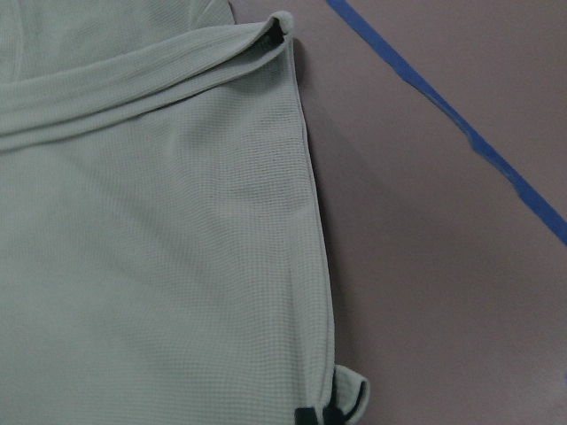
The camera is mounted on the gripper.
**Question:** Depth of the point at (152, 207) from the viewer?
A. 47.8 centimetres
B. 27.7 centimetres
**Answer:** B

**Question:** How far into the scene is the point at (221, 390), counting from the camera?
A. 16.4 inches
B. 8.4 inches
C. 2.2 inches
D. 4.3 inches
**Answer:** B

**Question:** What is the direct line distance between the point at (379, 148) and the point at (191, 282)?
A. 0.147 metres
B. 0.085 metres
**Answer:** A

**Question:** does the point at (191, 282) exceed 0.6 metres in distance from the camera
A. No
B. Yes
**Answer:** A

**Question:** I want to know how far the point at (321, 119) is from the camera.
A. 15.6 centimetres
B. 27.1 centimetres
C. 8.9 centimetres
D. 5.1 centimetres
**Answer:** B

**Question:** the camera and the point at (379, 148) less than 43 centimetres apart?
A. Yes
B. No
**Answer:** A

